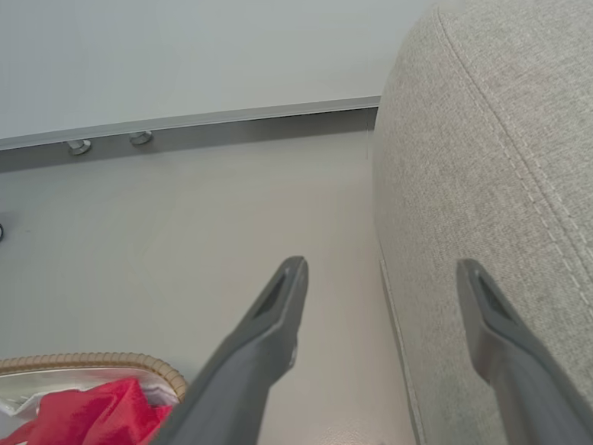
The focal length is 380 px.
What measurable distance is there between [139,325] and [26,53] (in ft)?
1.296

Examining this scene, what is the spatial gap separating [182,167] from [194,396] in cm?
64.9

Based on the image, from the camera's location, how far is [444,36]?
0.224 meters

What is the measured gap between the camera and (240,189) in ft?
2.057

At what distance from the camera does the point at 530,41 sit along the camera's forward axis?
0.174 meters

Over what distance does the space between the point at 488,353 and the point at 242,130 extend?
694 mm

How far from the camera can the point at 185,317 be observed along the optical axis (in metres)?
0.499

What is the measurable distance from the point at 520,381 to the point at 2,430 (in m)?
0.455

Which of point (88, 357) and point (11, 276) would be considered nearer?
point (88, 357)

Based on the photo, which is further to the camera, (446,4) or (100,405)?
(100,405)

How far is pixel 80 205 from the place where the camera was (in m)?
0.664

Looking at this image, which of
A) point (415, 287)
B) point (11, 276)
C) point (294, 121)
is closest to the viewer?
point (415, 287)

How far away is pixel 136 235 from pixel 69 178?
0.210m

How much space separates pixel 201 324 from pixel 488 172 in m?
0.416

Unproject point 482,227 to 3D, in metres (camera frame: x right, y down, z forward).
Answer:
(0.082, 0.002, 0.153)

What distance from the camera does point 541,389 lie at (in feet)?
0.193

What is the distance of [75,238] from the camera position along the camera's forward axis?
62.0cm

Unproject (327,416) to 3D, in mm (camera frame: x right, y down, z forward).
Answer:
(33, 208, 391)

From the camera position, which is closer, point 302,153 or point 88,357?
point 88,357

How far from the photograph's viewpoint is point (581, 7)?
0.173 metres

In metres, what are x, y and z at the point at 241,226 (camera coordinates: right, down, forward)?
(-0.079, 0.007, 0.578)

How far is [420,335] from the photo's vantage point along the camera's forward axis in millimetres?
211

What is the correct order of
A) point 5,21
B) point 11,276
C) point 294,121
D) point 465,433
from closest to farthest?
point 465,433
point 5,21
point 11,276
point 294,121
